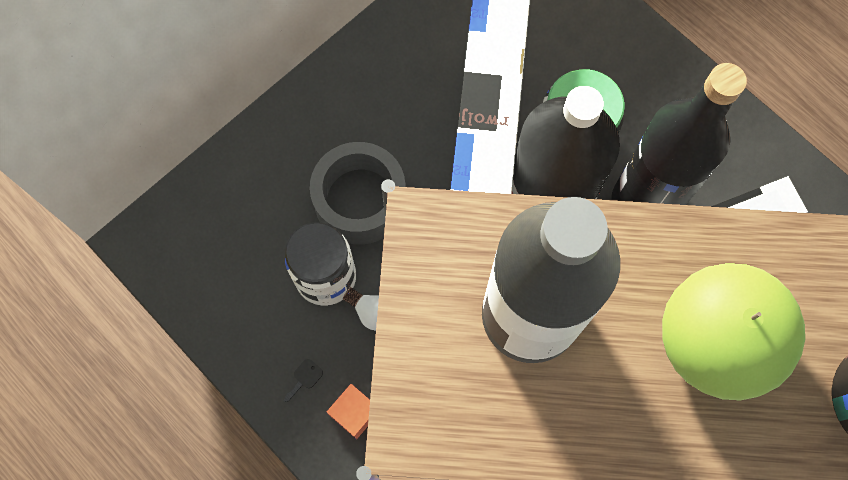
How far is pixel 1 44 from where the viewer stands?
0.835 meters

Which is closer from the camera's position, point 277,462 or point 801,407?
point 801,407

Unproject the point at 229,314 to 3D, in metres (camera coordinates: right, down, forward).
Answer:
(-0.212, 0.081, 1.010)

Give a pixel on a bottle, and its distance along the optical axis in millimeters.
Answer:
(682,143), 838 millimeters

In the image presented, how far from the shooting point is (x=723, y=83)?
0.760m

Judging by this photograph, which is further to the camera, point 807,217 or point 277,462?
point 277,462

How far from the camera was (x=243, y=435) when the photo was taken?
5.828 feet

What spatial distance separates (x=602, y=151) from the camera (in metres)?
0.788

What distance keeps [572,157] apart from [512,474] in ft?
0.989

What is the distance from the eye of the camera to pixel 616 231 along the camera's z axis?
2.075 feet

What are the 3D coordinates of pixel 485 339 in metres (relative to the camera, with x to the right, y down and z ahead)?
(0.041, 0.066, 0.611)

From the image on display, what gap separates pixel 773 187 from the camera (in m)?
1.013

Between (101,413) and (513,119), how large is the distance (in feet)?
4.099

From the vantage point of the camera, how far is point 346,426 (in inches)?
36.92

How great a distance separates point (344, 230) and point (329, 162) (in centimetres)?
8.0

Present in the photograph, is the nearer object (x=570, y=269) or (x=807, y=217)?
(x=570, y=269)

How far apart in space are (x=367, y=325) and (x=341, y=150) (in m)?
0.194

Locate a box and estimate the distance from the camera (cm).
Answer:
(491, 97), 86.7 cm

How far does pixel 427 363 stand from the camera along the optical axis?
0.606 meters
